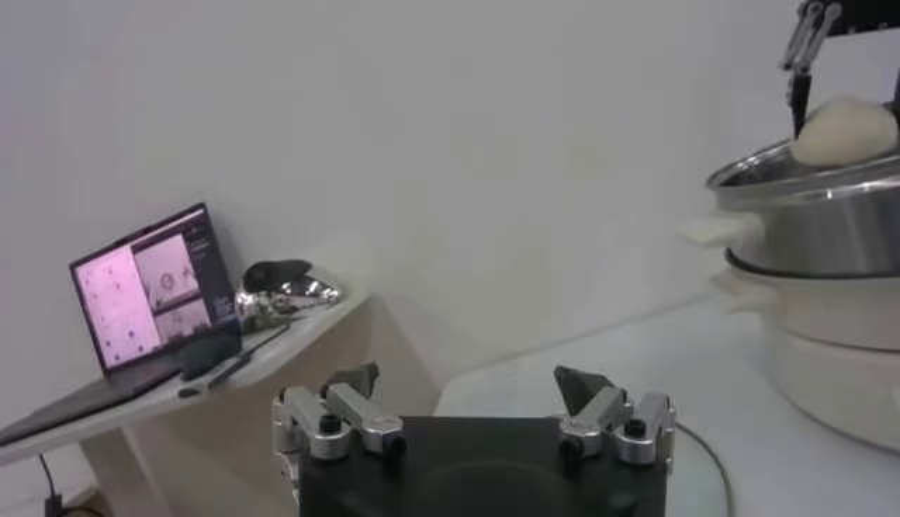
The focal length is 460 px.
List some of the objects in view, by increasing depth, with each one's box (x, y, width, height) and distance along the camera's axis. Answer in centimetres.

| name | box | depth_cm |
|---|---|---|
| shiny silver object | [707, 142, 193, 136] | 30.7 |
| white electric steamer pot | [681, 142, 219, 309] | 31.5 |
| shiny silver object | [235, 266, 108, 66] | 78.5 |
| laptop | [0, 204, 239, 241] | 89.9 |

